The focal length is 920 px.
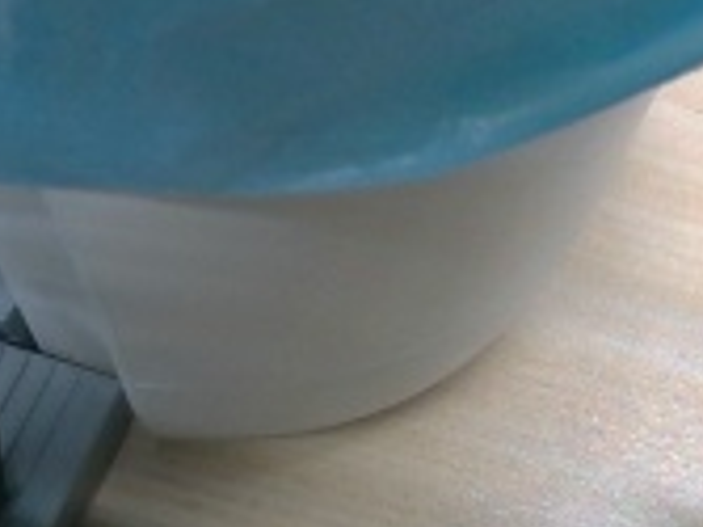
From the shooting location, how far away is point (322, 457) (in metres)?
0.113

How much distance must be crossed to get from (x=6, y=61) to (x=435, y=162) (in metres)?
0.025

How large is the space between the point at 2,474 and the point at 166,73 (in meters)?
0.053

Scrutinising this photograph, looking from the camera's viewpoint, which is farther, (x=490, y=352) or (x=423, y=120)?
(x=490, y=352)

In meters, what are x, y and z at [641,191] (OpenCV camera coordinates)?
(0.044, -0.011, 0.140)

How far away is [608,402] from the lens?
4.72 inches

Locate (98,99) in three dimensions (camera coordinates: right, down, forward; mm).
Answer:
(-14, -9, 51)

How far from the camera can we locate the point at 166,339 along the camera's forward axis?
0.086m

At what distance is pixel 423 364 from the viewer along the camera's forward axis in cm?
10.3

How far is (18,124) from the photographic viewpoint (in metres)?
0.053

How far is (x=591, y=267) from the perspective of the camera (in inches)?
5.16

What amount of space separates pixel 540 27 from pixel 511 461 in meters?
0.078

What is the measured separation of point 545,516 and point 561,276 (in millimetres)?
35

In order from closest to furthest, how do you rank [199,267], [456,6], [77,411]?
[456,6] → [199,267] → [77,411]

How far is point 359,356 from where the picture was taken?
0.311 ft

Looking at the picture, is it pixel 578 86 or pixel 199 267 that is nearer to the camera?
pixel 578 86

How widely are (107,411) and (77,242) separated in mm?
38

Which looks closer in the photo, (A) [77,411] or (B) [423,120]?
(B) [423,120]

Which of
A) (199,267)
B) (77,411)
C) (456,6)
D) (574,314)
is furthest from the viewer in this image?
(574,314)

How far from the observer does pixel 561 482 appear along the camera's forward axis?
11.3cm

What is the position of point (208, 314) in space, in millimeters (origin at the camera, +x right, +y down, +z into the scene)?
(-13, 5, 83)

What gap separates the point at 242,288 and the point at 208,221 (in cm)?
1.1

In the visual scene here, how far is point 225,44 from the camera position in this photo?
46mm
